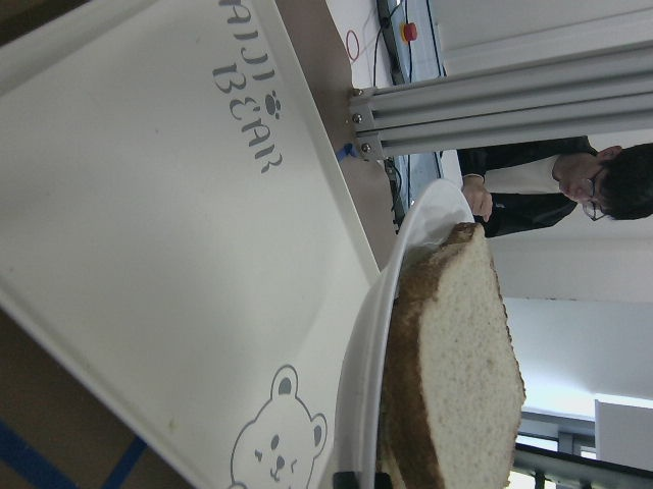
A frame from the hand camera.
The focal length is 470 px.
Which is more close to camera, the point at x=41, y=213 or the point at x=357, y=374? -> The point at x=357, y=374
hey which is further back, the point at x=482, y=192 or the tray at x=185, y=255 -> The point at x=482, y=192
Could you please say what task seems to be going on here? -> The gripper seems to be handling a white dish of sliced bread over or near a white tray.
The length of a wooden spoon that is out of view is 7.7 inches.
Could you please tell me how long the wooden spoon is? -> The wooden spoon is 7.7 inches long.
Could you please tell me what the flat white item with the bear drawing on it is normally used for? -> It looks like a tray, which is normally used for holding or carrying things such as food.
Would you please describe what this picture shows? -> A tilted close-up view shows sliced bread in a white dish beside a white tray with a bear drawing, with a metal frame and a person wearing glasses in the background.
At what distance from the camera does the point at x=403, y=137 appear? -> Approx. 46.5 centimetres
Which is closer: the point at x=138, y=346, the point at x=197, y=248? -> The point at x=138, y=346
